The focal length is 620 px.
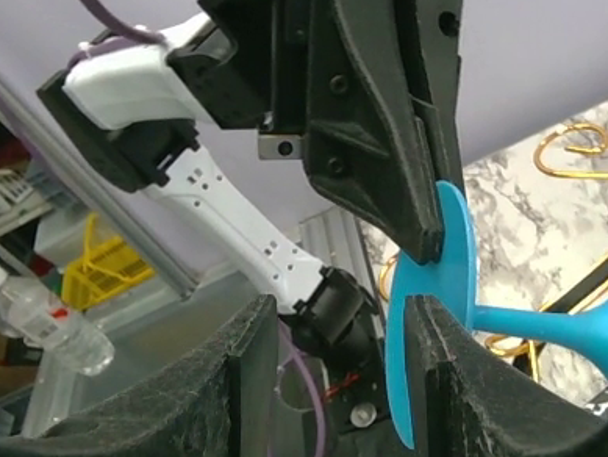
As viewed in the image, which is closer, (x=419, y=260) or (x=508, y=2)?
(x=419, y=260)

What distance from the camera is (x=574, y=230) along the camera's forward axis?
0.72 metres

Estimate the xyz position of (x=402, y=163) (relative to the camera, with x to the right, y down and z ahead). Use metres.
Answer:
(0.029, -0.019, 0.181)

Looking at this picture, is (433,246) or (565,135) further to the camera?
(565,135)

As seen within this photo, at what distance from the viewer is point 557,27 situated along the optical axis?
81.1 centimetres

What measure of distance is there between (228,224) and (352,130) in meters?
0.40

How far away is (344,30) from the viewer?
19.7 cm

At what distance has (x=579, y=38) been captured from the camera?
823 millimetres

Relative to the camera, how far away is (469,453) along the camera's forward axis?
63mm

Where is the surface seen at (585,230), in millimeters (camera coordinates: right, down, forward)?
(340, 3, 711)

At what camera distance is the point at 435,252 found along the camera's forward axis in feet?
0.57

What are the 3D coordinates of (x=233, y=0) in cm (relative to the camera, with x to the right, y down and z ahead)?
(-3.5, -11.4, 31.4)

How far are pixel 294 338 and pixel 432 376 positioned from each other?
600 millimetres

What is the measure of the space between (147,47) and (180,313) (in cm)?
62.2

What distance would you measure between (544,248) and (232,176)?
457 millimetres

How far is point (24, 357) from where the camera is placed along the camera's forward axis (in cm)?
229.2

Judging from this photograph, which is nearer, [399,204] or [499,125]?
[399,204]

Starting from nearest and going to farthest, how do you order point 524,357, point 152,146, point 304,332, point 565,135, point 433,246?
point 433,246 < point 524,357 < point 152,146 < point 304,332 < point 565,135

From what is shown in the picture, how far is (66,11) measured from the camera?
748 mm

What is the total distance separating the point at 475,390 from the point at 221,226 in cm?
53.4

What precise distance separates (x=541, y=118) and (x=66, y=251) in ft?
6.65

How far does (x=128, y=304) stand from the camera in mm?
1077

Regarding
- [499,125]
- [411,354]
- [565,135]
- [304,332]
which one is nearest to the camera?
[411,354]
